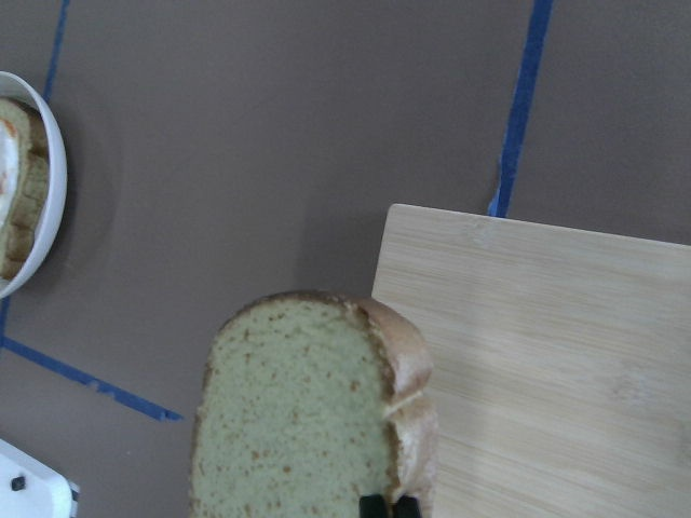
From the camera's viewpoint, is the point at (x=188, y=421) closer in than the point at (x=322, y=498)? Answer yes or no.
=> no
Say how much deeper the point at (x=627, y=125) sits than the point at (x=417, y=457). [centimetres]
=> Estimated 10.4 cm.
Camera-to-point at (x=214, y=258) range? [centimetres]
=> 34.5 cm or so.
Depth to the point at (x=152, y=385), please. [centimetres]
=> About 36.0 cm.
